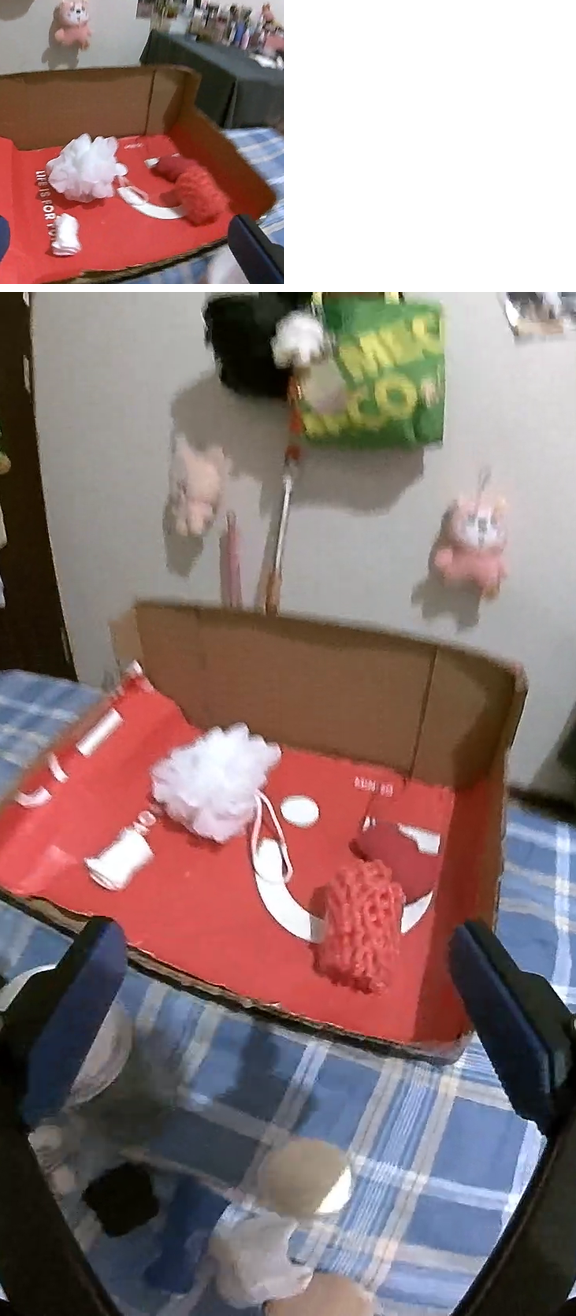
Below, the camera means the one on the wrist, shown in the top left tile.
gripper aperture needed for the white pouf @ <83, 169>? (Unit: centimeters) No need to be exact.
9 cm.

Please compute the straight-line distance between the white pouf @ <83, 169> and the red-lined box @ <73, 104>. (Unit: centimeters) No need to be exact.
13 cm.

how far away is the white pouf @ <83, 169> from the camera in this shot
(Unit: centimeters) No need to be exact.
33 cm.

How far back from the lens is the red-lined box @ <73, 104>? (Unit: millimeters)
416 mm.

